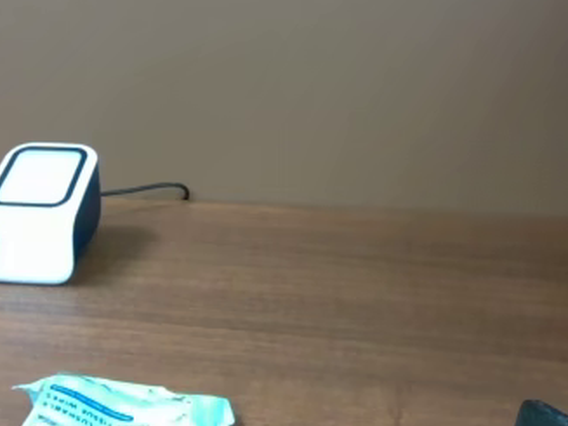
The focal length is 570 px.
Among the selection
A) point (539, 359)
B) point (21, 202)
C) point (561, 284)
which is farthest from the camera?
point (561, 284)

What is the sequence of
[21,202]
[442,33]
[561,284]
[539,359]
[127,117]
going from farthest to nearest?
[127,117], [442,33], [561,284], [21,202], [539,359]

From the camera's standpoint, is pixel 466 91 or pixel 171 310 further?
pixel 466 91

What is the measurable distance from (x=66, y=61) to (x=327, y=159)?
0.294 metres

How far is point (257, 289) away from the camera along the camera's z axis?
1.564ft

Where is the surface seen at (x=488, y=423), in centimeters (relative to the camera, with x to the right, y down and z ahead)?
(12.3, 12.7, 34.9)

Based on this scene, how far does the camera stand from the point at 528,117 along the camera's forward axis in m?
0.587

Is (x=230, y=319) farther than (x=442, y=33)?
No

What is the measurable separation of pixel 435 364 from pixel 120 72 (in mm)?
414

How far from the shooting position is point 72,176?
489mm

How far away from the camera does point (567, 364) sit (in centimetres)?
40.6

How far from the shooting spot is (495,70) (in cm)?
56.8

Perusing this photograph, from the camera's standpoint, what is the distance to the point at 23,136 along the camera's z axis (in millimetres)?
612

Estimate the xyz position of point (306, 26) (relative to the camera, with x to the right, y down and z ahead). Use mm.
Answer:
(21, -181, 553)

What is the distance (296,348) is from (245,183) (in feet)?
0.864

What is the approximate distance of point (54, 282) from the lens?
46.2 cm

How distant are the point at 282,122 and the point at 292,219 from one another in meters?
0.103

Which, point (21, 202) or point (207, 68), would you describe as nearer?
point (21, 202)

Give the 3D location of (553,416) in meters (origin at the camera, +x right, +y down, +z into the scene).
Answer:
(0.040, 0.031, 0.087)

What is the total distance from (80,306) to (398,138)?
1.178 feet

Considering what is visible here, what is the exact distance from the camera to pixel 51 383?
0.971 ft

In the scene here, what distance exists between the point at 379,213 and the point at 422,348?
0.760 feet

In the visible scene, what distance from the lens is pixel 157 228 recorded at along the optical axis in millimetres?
572
